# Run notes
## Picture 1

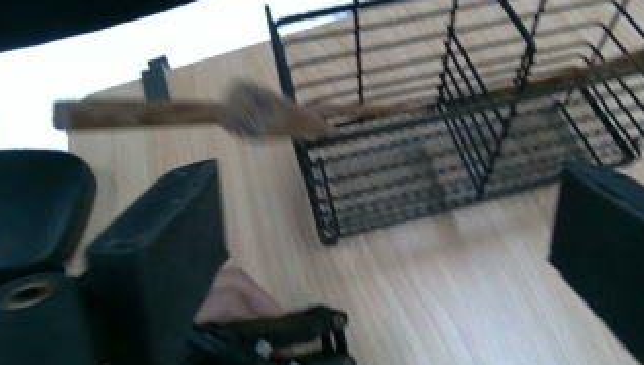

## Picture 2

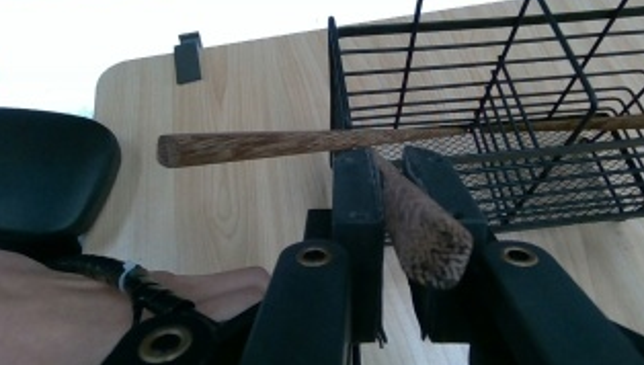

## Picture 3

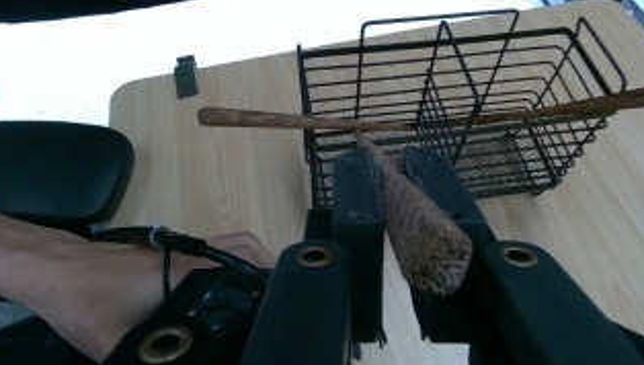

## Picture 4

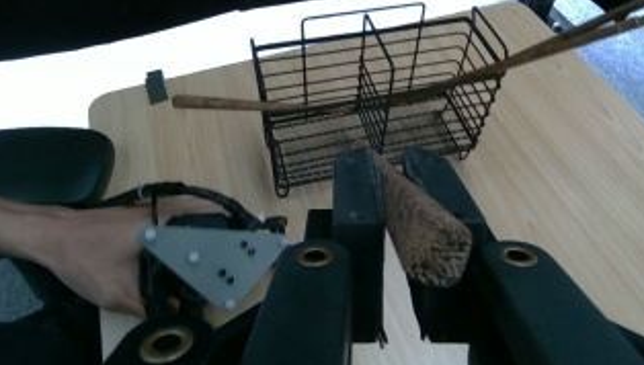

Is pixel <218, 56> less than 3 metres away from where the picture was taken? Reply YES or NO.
YES
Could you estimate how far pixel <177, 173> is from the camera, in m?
0.466 metres
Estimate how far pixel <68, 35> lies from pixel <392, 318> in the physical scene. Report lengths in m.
1.252 metres
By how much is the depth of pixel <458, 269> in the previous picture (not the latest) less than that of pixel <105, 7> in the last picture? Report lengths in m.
1.120 metres
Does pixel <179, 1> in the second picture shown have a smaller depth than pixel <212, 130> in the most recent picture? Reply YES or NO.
NO
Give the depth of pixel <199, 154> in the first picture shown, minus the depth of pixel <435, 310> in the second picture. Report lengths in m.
0.272 metres
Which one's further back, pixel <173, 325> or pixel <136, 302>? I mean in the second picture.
pixel <136, 302>
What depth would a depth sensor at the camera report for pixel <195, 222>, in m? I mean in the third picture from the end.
0.319 metres
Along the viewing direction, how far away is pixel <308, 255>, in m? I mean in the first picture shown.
0.296 metres
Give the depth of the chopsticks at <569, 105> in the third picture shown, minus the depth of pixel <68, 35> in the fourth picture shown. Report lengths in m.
-0.953 metres
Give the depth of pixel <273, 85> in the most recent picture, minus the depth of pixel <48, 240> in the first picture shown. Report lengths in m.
0.233 metres
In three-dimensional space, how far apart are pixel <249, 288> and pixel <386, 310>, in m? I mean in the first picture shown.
0.086 metres
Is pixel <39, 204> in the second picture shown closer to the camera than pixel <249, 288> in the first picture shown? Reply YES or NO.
NO
